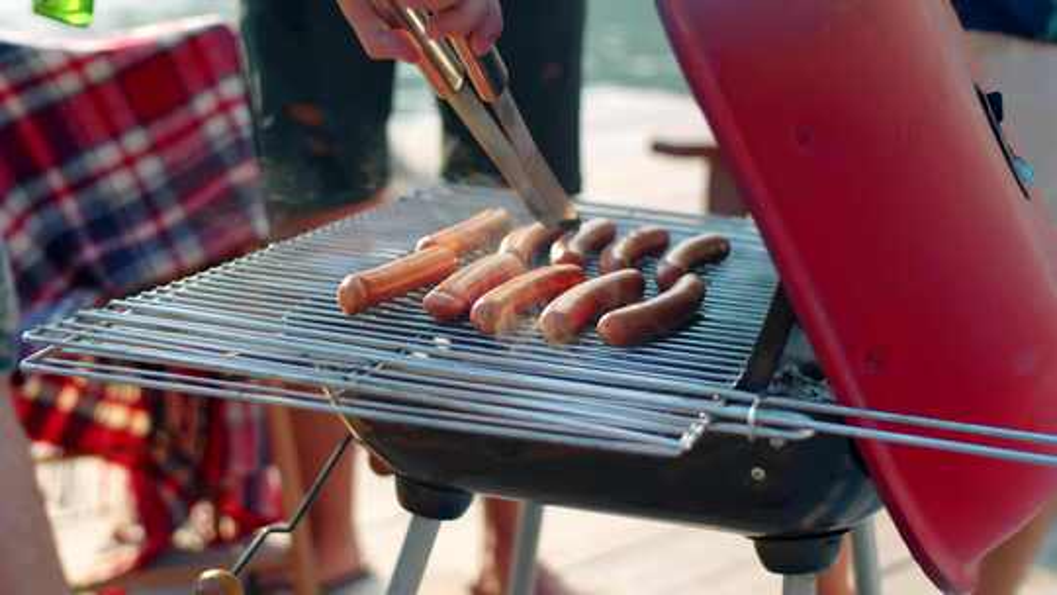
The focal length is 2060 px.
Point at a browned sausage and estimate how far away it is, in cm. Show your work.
Location: (394, 278)
Endpoints: (337, 300), (457, 257)
Apparent span = sqrt((457 - 337)**2 + (300 - 257)**2) = 127 px
Actual span ~ 10.2 cm
Distance from the camera = focal length * actual span / apparent span = 2060 * 10.2 / 127 = 165.4 cm
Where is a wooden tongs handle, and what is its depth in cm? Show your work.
Location: (484, 69)
Endpoints: (457, 38), (502, 92)
Apparent span = sqrt((502 - 457)**2 + (92 - 38)**2) = 70 px
Actual span ~ 5.8 cm
Distance from the camera = focal length * actual span / apparent span = 2060 * 5.8 / 70 = 170.7 cm
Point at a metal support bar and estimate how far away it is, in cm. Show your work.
Location: (298, 511)
Endpoints: (235, 574), (351, 435)
Apparent span = sqrt((351 - 235)**2 + (574 - 435)**2) = 181 px
Actual span ~ 14.7 cm
Distance from the camera = focal length * actual span / apparent span = 2060 * 14.7 / 181 = 167.3 cm
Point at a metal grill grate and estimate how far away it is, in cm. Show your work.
Location: (419, 353)
Endpoints: (38, 329), (748, 353)
Apparent span = sqrt((748 - 38)**2 + (353 - 329)**2) = 710 px
Actual span ~ 53.1 cm
Distance from the camera = focal length * actual span / apparent span = 2060 * 53.1 / 710 = 154.1 cm
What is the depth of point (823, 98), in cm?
148.0
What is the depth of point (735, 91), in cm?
146.7
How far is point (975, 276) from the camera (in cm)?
150.6
